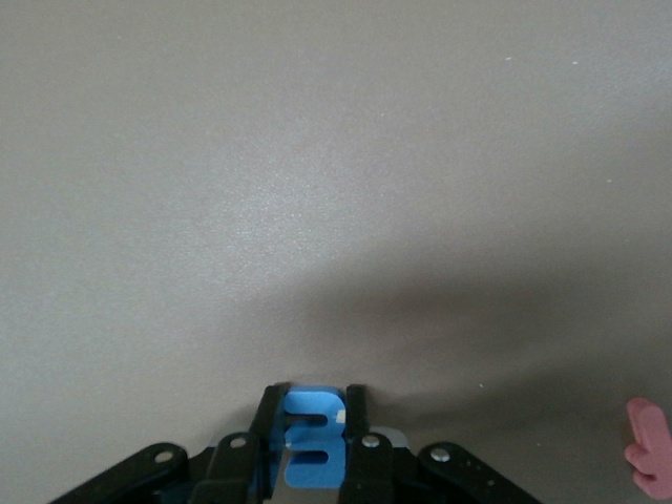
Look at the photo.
<question>how far is the point at (566, 109) from the point at (164, 195) in real life
Give it in millimetres.</question>
<answer>Roughly 160 mm.</answer>
<question>Roughly how far is the point at (342, 461) from the point at (615, 337) in the actual scene in millimetres?</question>
<answer>Roughly 113 mm.</answer>
<question>Any idea how far the point at (417, 231) is from the point at (476, 75) in millimetres?</question>
<answer>Around 64 mm, point to point.</answer>
